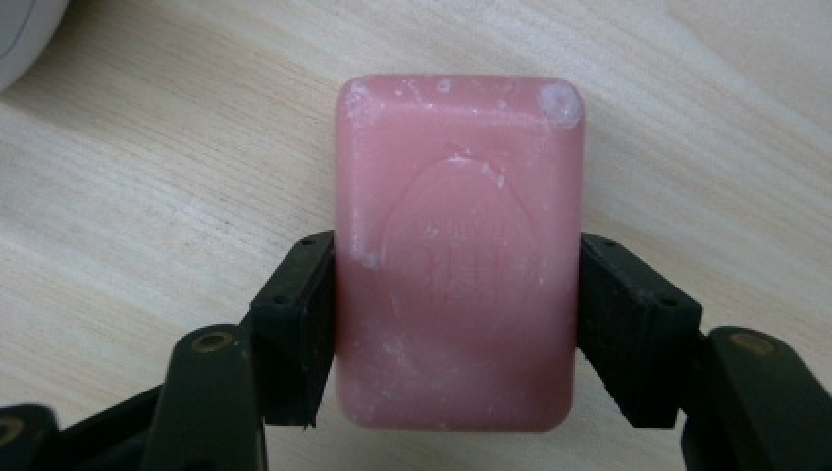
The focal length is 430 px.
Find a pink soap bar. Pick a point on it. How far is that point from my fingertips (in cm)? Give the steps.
Where the fingertips would meet: pixel (449, 260), depth ≈ 11.2 cm
Pink soap bar: pixel (460, 146), depth ≈ 7.1 cm
Forward = object depth - fingertip depth = 7.1 - 11.2 = -4.1 cm
Right of the fingertips ≈ -0.1 cm
Down from the fingertips ≈ -2.1 cm
Total distance = √(forward² + right² + down²) = √((-4.1)² + (-0.1)² + (-2.1)²) = 4.6 cm
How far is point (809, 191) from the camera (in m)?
0.11
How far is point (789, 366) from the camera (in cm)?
6.0
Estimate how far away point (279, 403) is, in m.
0.07
